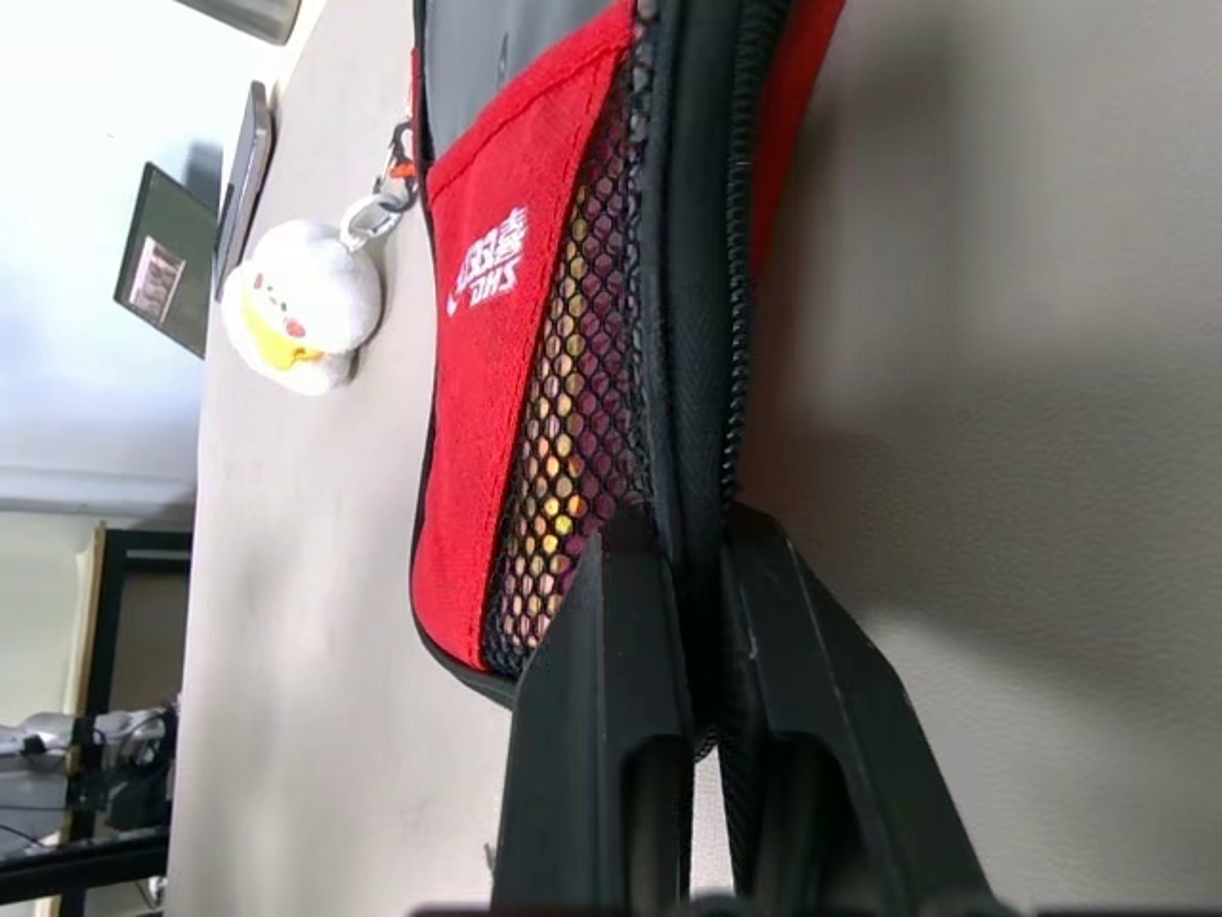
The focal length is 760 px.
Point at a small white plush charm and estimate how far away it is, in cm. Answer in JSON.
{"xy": [302, 300], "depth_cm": 30.7}
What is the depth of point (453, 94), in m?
0.189
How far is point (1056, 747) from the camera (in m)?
0.084
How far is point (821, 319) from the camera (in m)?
0.115
